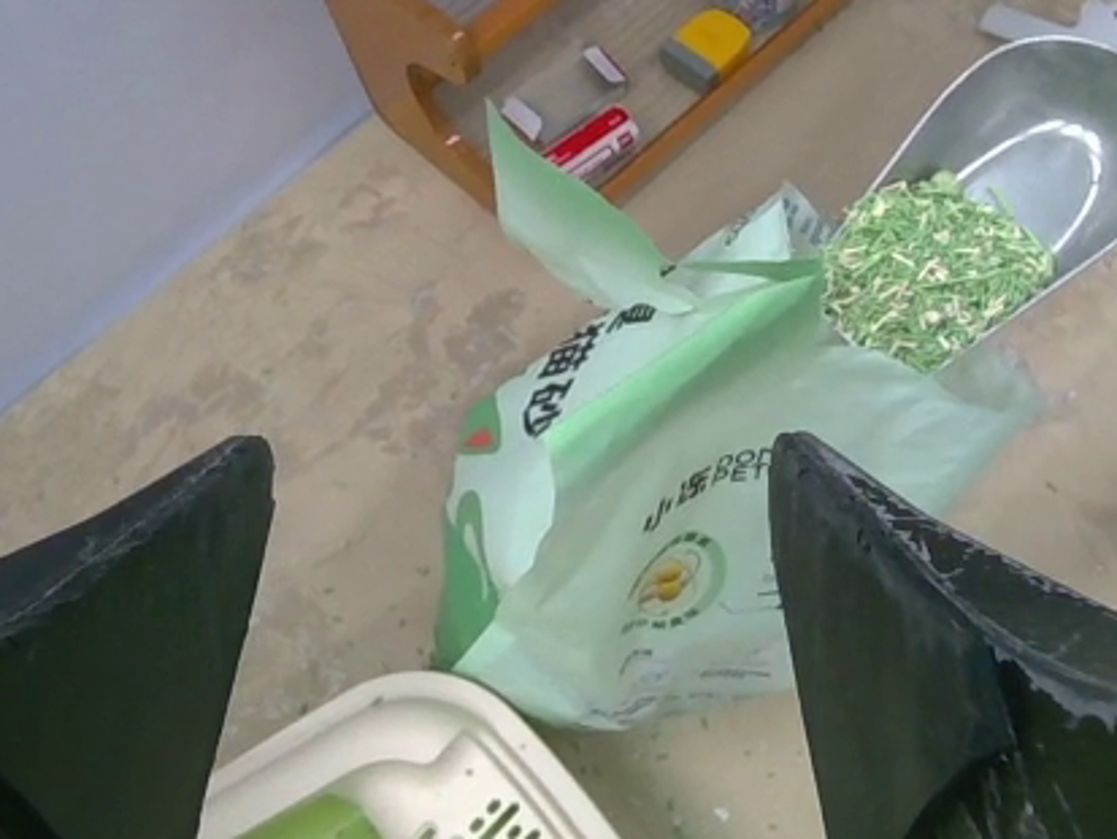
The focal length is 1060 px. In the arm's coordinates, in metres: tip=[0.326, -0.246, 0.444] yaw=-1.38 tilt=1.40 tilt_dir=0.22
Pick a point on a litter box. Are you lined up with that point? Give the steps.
Litter box: at (404, 805)
Where the gripper would land, going straight down: (696, 796)
Offset right in the image ≈ -0.117 m
Offset up in the image ≈ -0.011 m
Image right, in the arm's axes = (cos(yaw), sin(yaw)) = (cos(-1.38), sin(-1.38)) = (0.190, -0.982)
Image up, in the arm's axes = (-sin(yaw), cos(yaw)) = (0.982, 0.190)
Move = offset right * image right + offset up * image up = -0.117 * (0.190, -0.982) + (-0.011) * (0.982, 0.190) = (-0.033, 0.113) m
New position = tip + move = (0.326, -0.246) + (-0.033, 0.113) = (0.293, -0.133) m
Distance to move = sqrt((-0.033)^2 + 0.113^2) = 0.118 m
Lined up (within 0.02 m)? 0.118 >= 0.02, so no
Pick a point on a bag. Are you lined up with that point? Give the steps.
Bag: at (607, 561)
Where the gripper would land, going straight down: (696, 796)
Offset right in the image ≈ -0.012 m
Offset up in the image ≈ 0.046 m
Image right, in the arm's axes = (cos(yaw), sin(yaw)) = (cos(-1.38), sin(-1.38)) = (0.190, -0.982)
Image up, in the arm's axes = (-sin(yaw), cos(yaw)) = (0.982, 0.190)
Move = offset right * image right + offset up * image up = -0.012 * (0.190, -0.982) + 0.046 * (0.982, 0.190) = (0.043, 0.021) m
New position = tip + move = (0.326, -0.246) + (0.043, 0.021) = (0.369, -0.225) m
Distance to move = sqrt(0.043^2 + 0.021^2) = 0.048 m
Lined up (within 0.02 m)? 0.048 >= 0.02, so no
